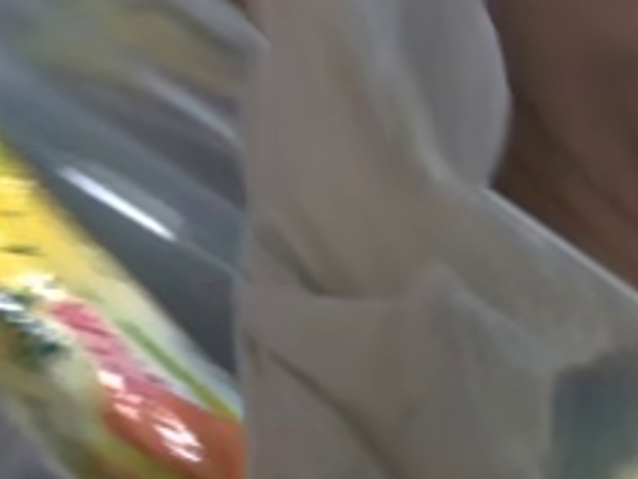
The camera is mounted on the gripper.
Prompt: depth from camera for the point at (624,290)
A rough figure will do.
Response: 30 centimeters, roughly.

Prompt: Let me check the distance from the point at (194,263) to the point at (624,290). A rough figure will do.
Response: Approximately 13 centimeters.

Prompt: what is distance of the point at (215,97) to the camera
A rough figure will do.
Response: Around 28 centimeters.

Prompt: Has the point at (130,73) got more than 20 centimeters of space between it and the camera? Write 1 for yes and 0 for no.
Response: 1

